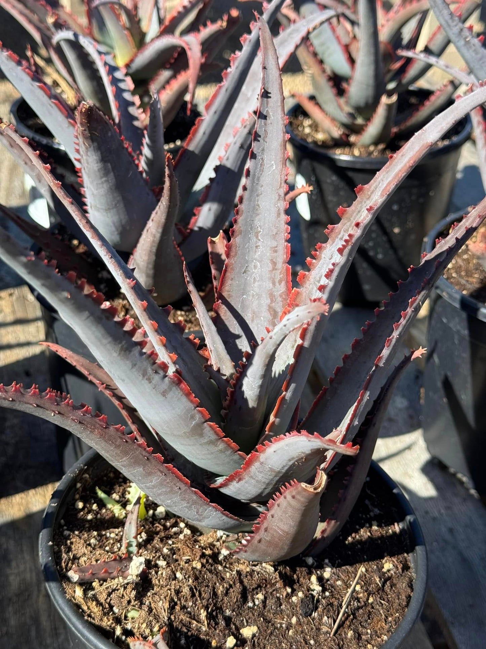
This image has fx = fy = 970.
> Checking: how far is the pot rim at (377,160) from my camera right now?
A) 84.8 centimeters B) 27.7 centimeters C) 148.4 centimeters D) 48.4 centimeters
A
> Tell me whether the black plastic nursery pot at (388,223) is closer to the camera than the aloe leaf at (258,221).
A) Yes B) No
B
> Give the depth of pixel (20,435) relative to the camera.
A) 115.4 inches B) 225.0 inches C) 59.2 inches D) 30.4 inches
D
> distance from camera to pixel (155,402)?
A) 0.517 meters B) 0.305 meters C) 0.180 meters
A
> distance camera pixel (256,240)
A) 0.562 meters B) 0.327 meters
A
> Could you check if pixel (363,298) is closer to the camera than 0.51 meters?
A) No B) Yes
A
